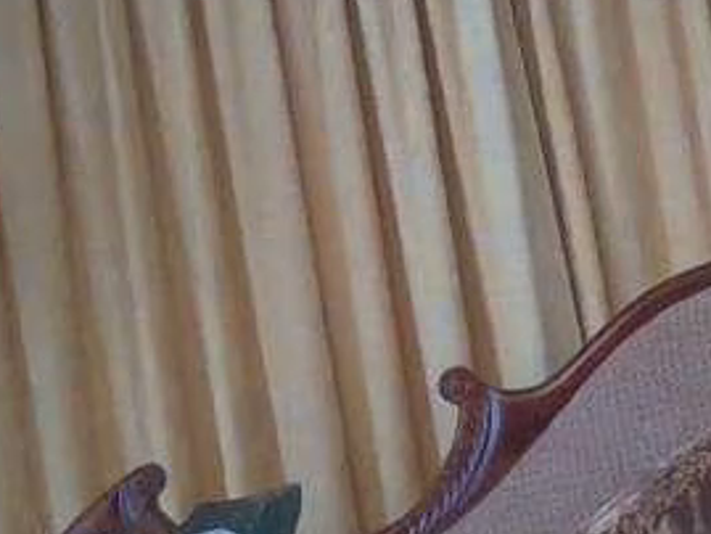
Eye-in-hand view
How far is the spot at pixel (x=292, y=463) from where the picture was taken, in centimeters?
229.9 centimeters

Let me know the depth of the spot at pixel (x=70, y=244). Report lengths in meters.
2.406 meters

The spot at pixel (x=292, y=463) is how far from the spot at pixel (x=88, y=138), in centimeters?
85.4 centimeters

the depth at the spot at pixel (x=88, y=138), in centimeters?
240.4 centimeters

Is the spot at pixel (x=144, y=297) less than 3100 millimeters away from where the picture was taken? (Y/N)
Y

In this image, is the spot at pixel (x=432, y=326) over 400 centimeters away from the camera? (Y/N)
N

